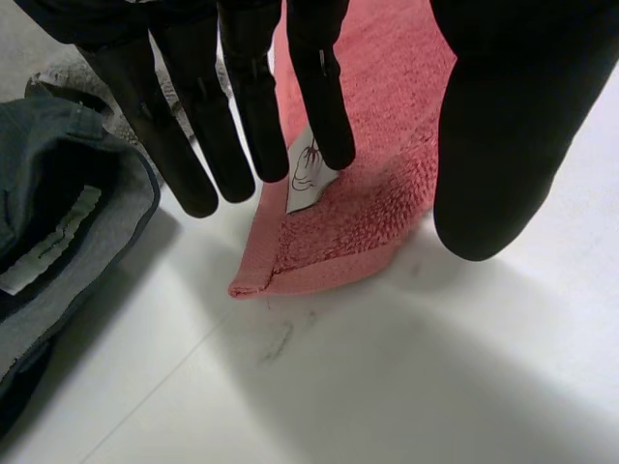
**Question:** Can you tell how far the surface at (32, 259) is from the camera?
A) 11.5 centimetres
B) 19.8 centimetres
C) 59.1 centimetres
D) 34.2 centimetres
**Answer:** B

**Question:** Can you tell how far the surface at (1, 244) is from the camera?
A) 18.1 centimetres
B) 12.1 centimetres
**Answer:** A

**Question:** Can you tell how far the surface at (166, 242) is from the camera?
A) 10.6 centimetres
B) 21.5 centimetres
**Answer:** B

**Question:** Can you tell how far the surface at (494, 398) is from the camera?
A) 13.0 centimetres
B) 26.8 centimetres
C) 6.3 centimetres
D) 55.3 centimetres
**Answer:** A

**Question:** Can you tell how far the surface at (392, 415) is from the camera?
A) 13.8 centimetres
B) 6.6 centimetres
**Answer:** A

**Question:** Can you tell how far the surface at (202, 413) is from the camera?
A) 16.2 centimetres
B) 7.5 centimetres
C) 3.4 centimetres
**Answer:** A

